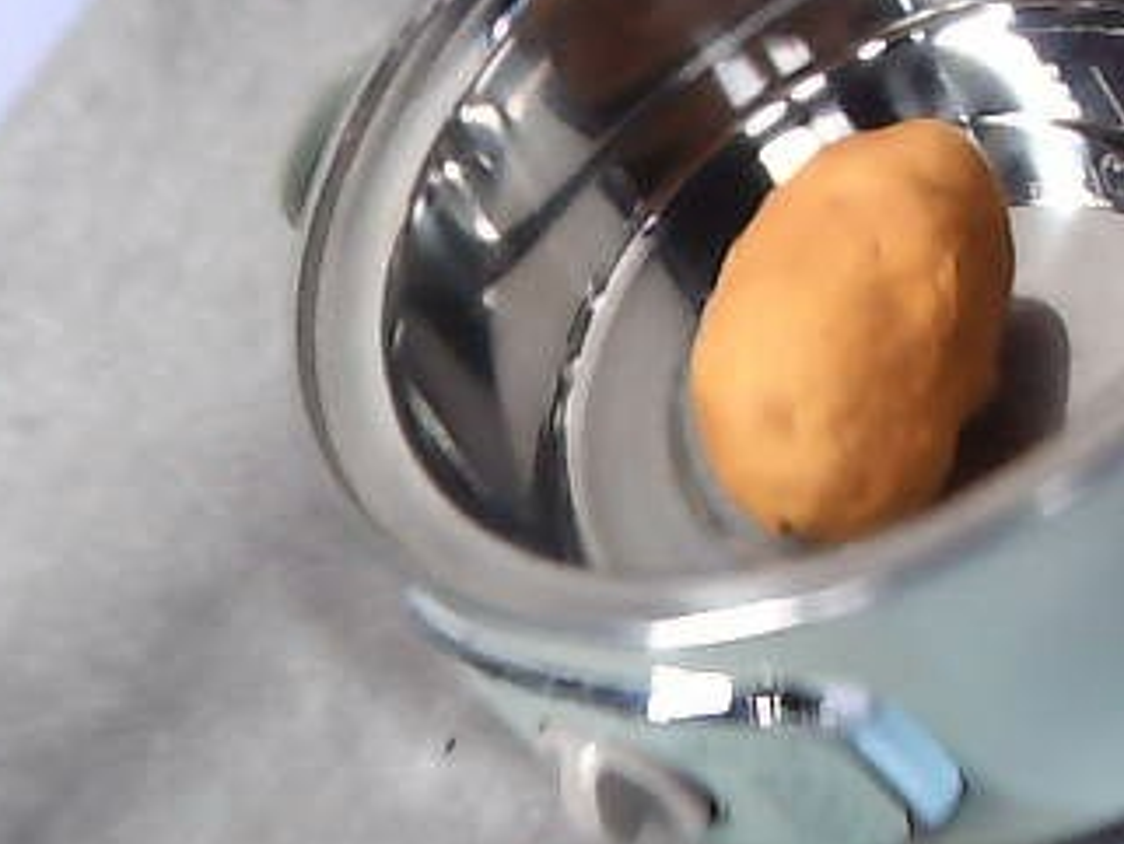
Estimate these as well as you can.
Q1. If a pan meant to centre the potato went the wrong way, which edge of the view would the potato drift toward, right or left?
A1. Right.

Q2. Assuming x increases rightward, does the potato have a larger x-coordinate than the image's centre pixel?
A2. Yes.

